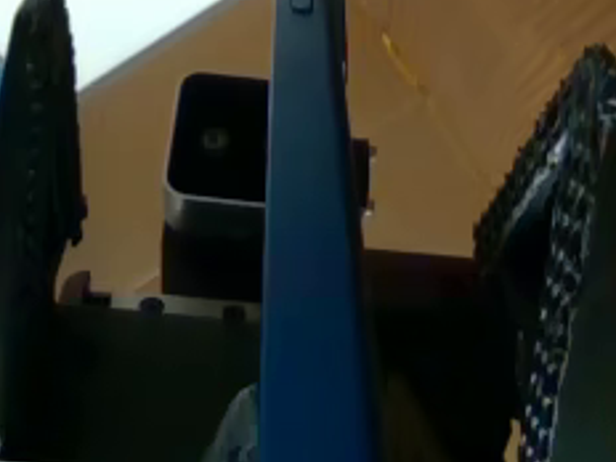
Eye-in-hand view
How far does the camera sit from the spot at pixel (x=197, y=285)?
24.3 cm from the camera.

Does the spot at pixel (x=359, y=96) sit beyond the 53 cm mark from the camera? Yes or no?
yes

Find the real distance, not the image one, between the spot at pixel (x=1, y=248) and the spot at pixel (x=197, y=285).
I get 10.7 cm.

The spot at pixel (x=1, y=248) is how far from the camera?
13.8 cm, roughly.

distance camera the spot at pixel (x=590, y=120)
I'd estimate 14.5 cm.

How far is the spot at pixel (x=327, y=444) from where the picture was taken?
Roughly 7.1 cm.

